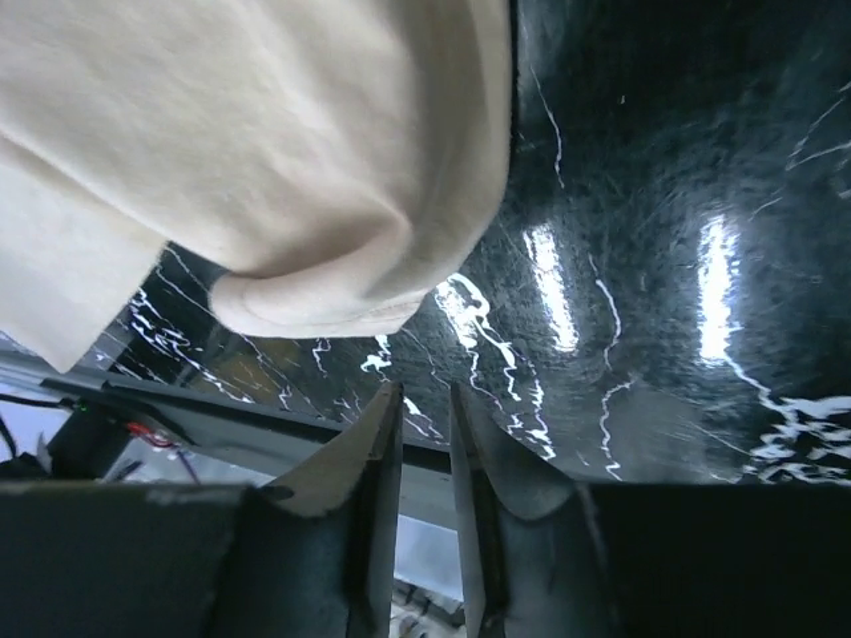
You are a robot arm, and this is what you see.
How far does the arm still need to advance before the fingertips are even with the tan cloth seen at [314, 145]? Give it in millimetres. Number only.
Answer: 28
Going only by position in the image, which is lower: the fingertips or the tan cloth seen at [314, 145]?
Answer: The fingertips.
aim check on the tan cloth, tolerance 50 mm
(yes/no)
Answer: No.
